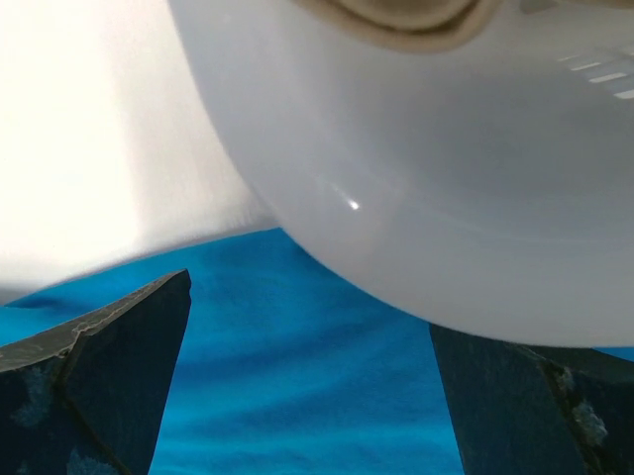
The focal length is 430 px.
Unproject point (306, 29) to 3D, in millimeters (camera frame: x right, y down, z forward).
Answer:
(-3, -69, 141)

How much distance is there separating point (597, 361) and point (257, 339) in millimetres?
129

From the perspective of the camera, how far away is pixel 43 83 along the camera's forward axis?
18.3 cm

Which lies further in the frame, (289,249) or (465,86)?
(289,249)

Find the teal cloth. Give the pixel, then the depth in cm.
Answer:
[289, 327], 17.2 cm

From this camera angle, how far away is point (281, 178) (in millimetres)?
161

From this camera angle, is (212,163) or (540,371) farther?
(212,163)

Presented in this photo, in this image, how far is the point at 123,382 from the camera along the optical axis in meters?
0.10

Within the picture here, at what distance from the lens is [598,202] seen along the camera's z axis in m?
0.13

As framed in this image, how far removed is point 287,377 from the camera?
0.583ft

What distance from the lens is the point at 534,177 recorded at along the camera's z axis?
13.3 centimetres

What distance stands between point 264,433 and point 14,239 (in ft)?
0.51

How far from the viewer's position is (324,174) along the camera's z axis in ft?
0.51

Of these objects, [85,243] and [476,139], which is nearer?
[476,139]

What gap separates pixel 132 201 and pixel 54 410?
0.411 ft

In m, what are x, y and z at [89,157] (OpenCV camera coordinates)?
(-0.099, -0.035, 0.185)

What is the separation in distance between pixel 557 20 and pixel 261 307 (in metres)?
0.14

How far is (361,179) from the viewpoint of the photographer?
0.15 meters
